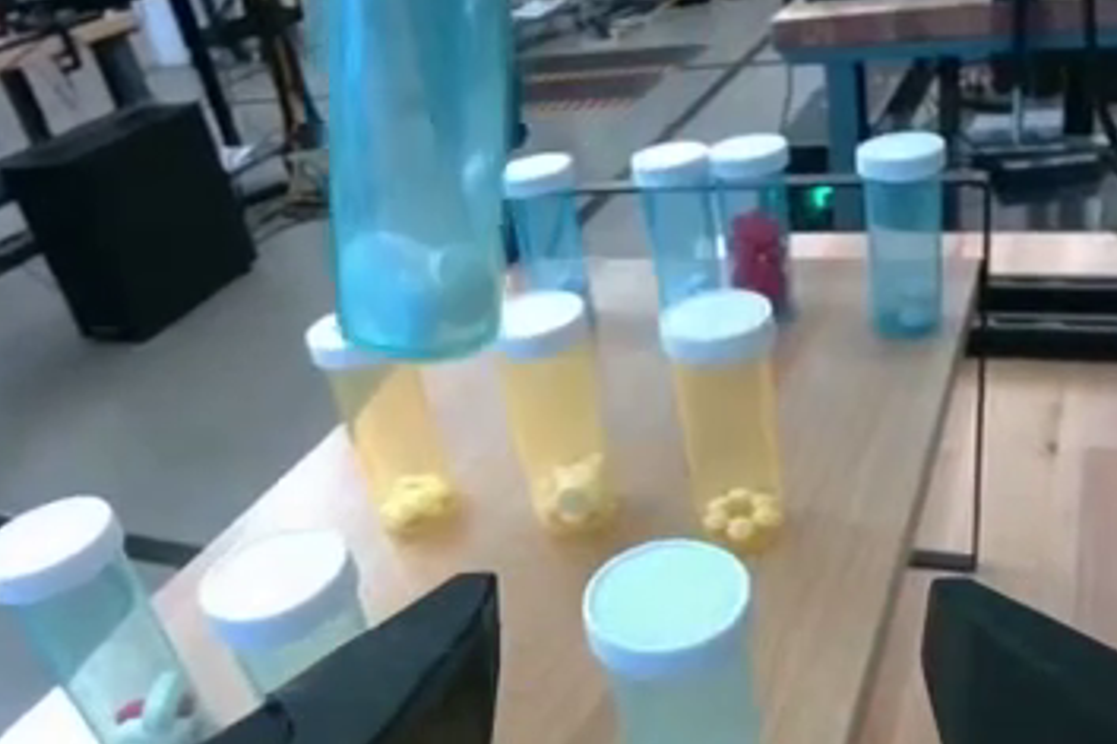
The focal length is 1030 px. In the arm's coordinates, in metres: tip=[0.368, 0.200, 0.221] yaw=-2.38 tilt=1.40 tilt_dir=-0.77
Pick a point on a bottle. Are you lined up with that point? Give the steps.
Bottle: pixel (672, 593)
Where the gripper would land if lowered straight down: below the picture
Offset right in the picture ≈ -0.010 m
Offset up in the picture ≈ 0.040 m
Picture right, in the arm's axes = (cos(yaw), sin(yaw)) = (cos(-2.38), sin(-2.38)) = (-0.724, -0.690)
Picture up, in the arm's axes = (-sin(yaw), cos(yaw)) = (0.690, -0.724)
Move = offset right · picture right + offset up · picture up = -0.010 · (-0.724, -0.690) + 0.040 · (0.690, -0.724) = (0.035, -0.022) m
Goal = tip + move = (0.368, 0.200) + (0.035, -0.022) = (0.403, 0.178) m
Length of the move = √(0.035² + (-0.022)²) = 0.041 m
Lined up (within 0.02 m)? 0.041 ≥ 0.02, so no
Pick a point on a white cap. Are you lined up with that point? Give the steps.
White cap: pixel (52, 549)
Where the gripper would land if lowered straight down: below the picture
Offset right in the picture ≈ -0.131 m
Offset up in the picture ≈ 0.075 m
Picture right, in the arm's axes = (cos(yaw), sin(yaw)) = (cos(-2.38), sin(-2.38)) = (-0.724, -0.690)
Picture up, in the arm's axes = (-sin(yaw), cos(yaw)) = (0.690, -0.724)
Move = offset right · picture right + offset up · picture up = -0.131 · (-0.724, -0.690) + 0.075 · (0.690, -0.724) = (0.147, 0.036) m
Goal = tip + move = (0.368, 0.200) + (0.147, 0.036) = (0.515, 0.236) m
Length of the move = √(0.147² + 0.036²) = 0.151 m
Lined up (within 0.02 m)? 0.151 ≥ 0.02, so no
